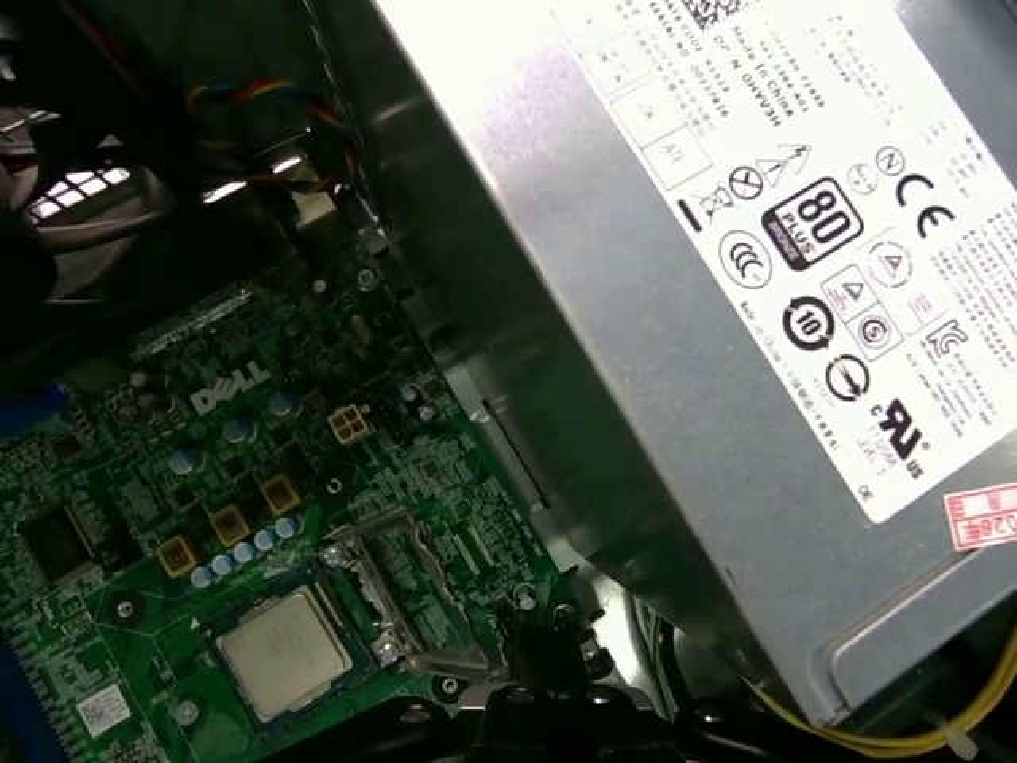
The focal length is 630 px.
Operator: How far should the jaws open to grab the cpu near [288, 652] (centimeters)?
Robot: around 3.4 cm
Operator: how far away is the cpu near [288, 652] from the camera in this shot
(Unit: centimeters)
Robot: around 19.7 cm
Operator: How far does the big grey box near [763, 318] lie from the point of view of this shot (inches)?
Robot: around 3.1 in
